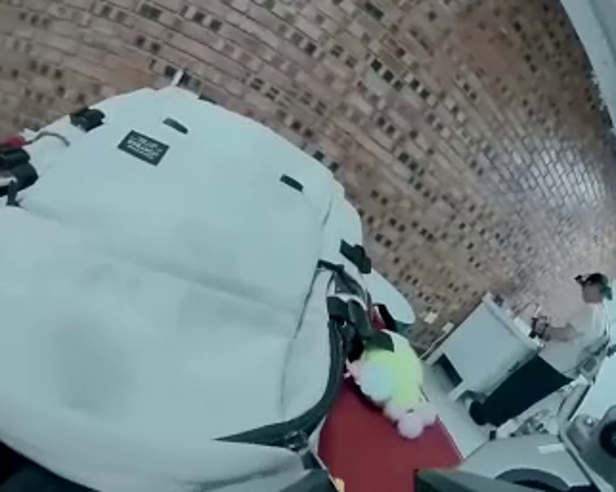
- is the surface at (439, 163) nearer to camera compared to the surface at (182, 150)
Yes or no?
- no
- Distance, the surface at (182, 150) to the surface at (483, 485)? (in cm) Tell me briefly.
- They're about 36.2 centimetres apart.
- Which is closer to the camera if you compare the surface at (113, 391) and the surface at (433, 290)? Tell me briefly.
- The surface at (113, 391), I think.
